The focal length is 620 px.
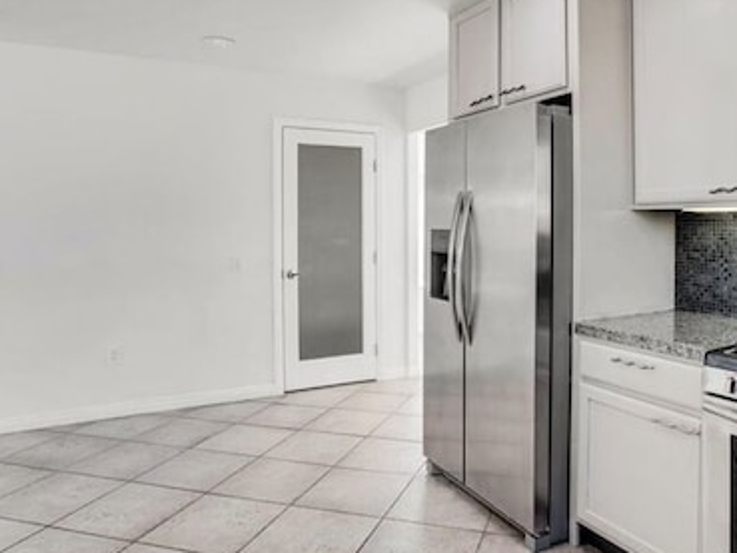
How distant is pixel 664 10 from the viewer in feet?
7.44

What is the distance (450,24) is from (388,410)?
8.71ft

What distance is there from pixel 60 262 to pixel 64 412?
3.21 ft

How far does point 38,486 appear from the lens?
3489 millimetres

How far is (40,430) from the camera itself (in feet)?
14.4

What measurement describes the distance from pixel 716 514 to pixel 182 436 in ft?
10.5

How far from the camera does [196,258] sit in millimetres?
4696

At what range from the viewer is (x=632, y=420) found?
2.17 m

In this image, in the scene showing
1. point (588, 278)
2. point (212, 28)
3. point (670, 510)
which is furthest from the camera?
point (212, 28)

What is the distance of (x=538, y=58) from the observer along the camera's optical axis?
2.54 m

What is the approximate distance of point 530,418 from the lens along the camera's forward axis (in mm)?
2459

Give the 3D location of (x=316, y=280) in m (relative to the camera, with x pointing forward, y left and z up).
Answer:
(5.07, 0.39, -0.02)

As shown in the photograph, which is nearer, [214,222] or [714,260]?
[714,260]

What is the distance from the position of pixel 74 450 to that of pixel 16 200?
5.25 feet

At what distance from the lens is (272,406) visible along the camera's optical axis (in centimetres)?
472

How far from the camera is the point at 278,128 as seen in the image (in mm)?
4812

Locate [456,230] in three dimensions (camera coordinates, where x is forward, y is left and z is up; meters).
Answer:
(2.82, -0.41, 0.22)

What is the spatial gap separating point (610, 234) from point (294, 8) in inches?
81.4

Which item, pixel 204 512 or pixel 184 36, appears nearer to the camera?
pixel 204 512

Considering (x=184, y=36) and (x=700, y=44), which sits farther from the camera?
(x=184, y=36)

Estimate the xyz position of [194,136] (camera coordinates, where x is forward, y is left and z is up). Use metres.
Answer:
(4.61, 1.22, 1.02)

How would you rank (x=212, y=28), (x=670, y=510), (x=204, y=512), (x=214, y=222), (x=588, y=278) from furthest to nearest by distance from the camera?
(x=214, y=222), (x=212, y=28), (x=204, y=512), (x=588, y=278), (x=670, y=510)

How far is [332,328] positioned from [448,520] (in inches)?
98.5
